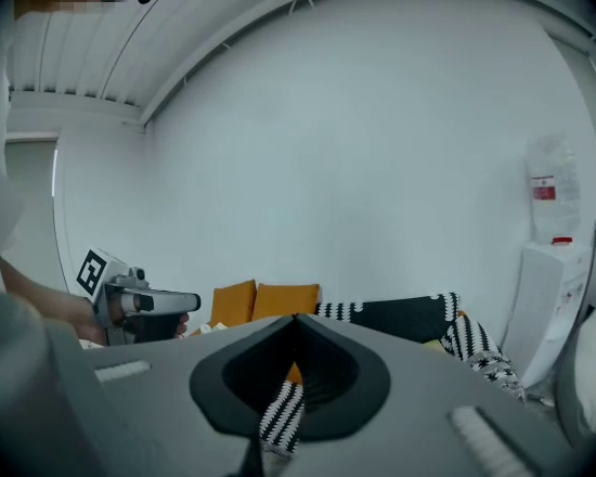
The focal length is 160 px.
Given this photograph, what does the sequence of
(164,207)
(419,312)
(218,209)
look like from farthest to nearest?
(164,207)
(218,209)
(419,312)

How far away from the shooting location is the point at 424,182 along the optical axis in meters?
0.716

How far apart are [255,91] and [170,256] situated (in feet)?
5.887

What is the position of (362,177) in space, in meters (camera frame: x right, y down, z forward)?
(0.352, -0.334, 0.828)

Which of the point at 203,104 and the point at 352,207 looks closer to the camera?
the point at 352,207

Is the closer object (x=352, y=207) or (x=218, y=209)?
(x=352, y=207)

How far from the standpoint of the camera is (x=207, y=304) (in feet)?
4.556

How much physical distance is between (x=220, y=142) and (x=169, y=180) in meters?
0.820

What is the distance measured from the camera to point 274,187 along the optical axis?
101.8 cm

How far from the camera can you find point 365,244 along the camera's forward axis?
883mm

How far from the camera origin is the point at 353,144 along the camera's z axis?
0.809 meters

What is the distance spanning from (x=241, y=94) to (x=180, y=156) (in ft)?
2.819

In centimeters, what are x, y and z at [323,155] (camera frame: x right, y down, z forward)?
(14.7, -47.9, 87.9)

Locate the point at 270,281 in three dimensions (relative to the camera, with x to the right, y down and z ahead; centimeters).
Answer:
(-19.6, 30.4, 112.9)

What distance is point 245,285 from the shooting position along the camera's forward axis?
115.2 cm

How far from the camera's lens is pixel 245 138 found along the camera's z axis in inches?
40.92

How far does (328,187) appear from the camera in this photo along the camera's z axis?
2.956 ft

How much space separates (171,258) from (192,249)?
0.435 meters

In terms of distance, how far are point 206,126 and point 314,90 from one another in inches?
38.41

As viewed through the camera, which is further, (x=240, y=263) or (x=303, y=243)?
(x=240, y=263)

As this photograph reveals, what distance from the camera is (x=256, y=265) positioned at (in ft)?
3.781

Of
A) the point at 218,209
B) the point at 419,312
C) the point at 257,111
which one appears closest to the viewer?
the point at 419,312

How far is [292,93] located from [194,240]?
142.0 cm
